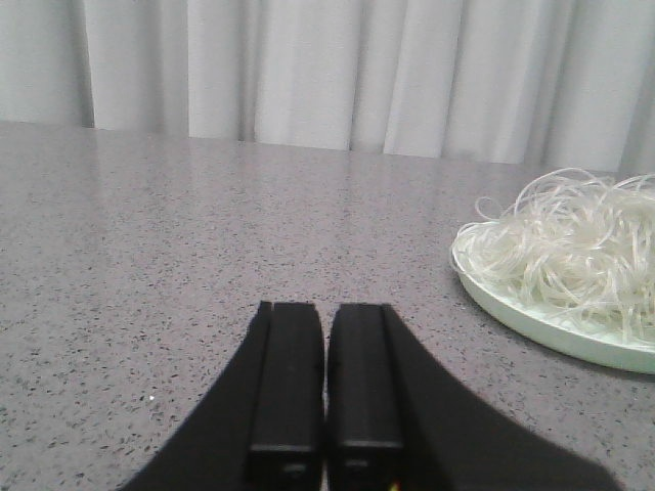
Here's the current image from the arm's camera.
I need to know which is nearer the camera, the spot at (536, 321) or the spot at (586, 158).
the spot at (536, 321)
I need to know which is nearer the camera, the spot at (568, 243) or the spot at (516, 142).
the spot at (568, 243)
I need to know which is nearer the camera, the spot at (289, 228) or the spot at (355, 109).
the spot at (289, 228)
